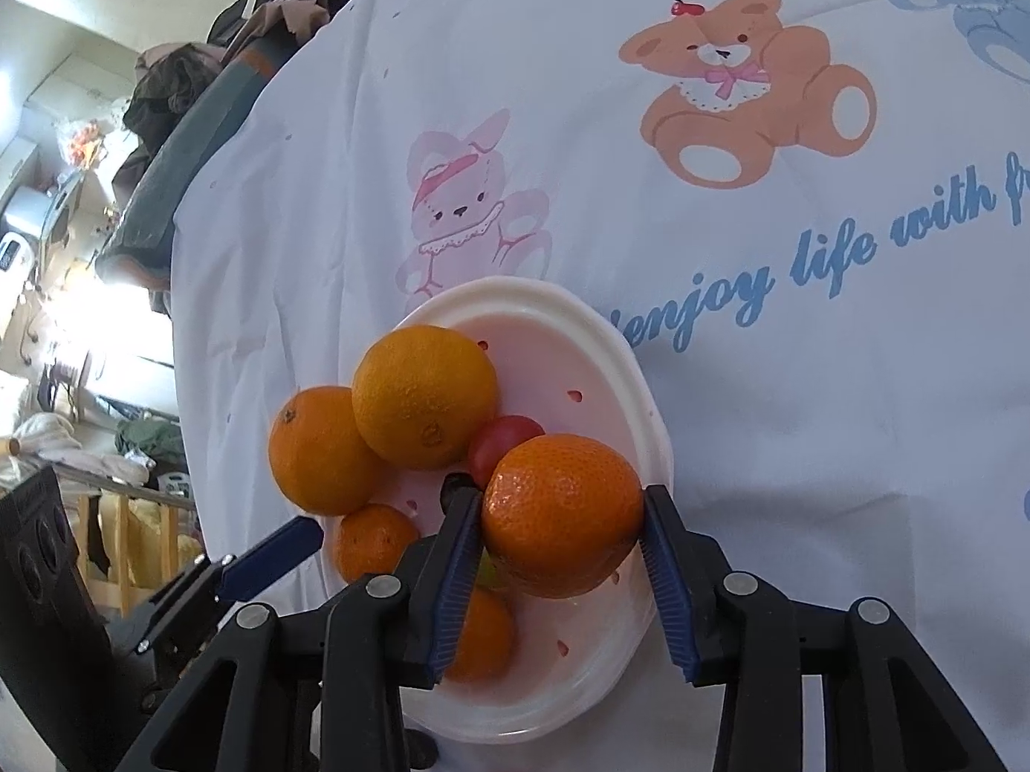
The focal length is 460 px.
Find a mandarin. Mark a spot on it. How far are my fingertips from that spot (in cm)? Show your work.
Where the fingertips would meet: at (565, 509), depth ~ 12.9 cm
Mandarin: at (565, 514), depth ~ 9.8 cm
Forward = object depth - fingertip depth = 9.8 - 12.9 = -3.1 cm
Right of the fingertips ~ 0.0 cm
Down from the fingertips ~ -0.8 cm
Distance = sqrt(forward**2 + right**2 + down**2) = sqrt((-3.1)**2 + 0.0**2 + (-0.8)**2) = 3.2 cm
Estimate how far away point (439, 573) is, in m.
0.080
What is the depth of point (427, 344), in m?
0.173
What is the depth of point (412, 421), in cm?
16.9
